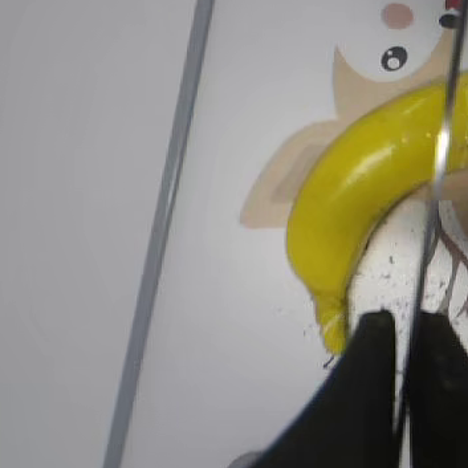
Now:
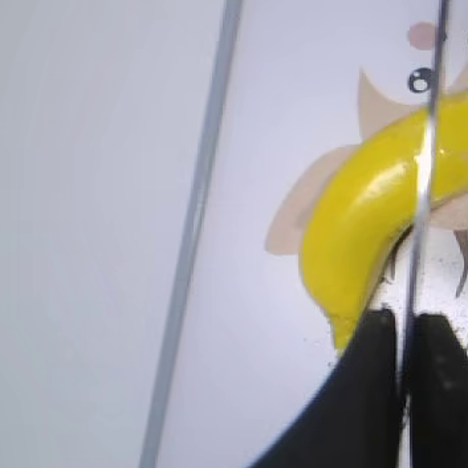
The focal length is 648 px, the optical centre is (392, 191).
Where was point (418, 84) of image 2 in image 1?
[391, 62]
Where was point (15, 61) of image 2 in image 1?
out of view
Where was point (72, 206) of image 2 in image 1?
[38, 182]
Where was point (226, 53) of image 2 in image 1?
[198, 30]
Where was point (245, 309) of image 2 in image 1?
[221, 281]
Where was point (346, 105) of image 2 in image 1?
[320, 82]
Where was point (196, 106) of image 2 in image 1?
[168, 82]
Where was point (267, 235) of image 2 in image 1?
[242, 208]
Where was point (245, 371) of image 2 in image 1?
[222, 341]
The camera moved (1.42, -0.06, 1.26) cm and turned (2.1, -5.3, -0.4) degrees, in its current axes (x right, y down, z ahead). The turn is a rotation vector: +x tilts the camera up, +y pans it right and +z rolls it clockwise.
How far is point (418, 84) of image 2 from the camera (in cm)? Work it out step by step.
In image 1: (391, 62)
Lens distortion: small
With the camera's turn undone = (391, 62) rotated by (-2.1, 5.3, 0.4) degrees = (452, 86)
Shift in x = 452 - 418 = 34 px
Pixels from centre = 452 - 392 = 60 px
Depth = (focal length · move right - pixels from centre · move ahead) / shift = (648 · 1.42 - 60 · 1.26) / 34 = (920.16 - 75.6) / 34 = 844.56 / 34 = 24.8 cm
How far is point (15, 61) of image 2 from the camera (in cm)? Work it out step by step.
In image 1: out of view, so can't triangulate
Estimated depth ≈ 32.1 cm
